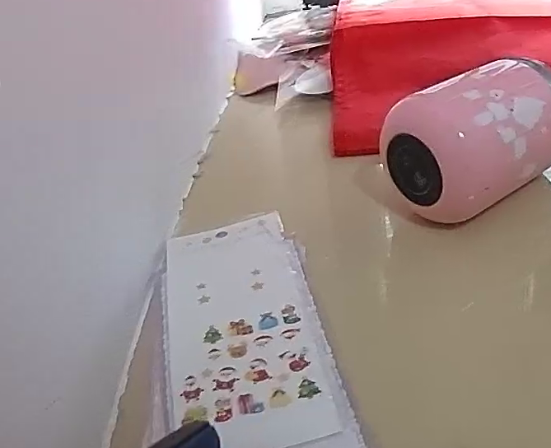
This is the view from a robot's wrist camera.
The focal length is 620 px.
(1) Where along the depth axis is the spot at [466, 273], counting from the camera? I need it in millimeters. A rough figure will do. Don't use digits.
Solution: three hundred thirty-six millimetres
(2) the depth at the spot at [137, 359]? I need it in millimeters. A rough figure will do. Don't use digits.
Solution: three hundred thirty-one millimetres
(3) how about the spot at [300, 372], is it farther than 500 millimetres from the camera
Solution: nope
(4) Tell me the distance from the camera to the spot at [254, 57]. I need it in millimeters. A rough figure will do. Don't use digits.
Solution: six hundred eighty-six millimetres
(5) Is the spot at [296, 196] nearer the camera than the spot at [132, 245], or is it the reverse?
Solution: the spot at [132, 245]
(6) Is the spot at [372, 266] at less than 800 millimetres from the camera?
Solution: yep
